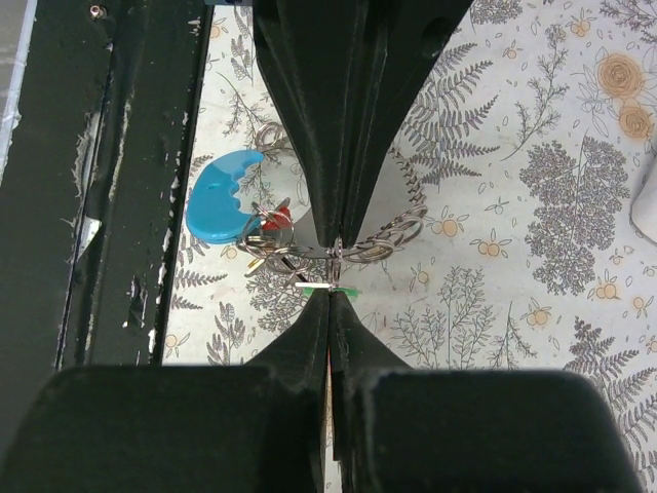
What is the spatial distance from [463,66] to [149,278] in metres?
0.288

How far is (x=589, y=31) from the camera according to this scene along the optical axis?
330mm

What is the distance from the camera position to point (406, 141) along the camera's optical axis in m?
0.306

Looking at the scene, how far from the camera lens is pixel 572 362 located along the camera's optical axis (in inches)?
11.47

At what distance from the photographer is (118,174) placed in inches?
11.28

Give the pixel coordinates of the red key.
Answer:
(279,217)

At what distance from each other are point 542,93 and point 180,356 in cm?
34.0

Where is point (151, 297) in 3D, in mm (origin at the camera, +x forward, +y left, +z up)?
(277, 125, -32)

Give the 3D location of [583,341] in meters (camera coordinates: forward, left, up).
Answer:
(0.294, -0.186, -0.067)

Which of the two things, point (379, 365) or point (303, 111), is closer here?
point (379, 365)

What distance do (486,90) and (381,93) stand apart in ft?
0.826

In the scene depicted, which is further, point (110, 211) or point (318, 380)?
point (110, 211)

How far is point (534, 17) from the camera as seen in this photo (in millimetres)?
328

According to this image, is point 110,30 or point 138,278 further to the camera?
point 110,30

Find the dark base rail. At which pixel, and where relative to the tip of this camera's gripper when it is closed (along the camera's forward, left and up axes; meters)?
(114,205), offset (0.134, 0.154, 0.051)

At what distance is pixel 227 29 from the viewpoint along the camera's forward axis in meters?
0.308

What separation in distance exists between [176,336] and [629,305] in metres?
0.334

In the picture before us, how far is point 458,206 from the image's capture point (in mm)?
301

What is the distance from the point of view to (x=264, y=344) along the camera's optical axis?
278mm
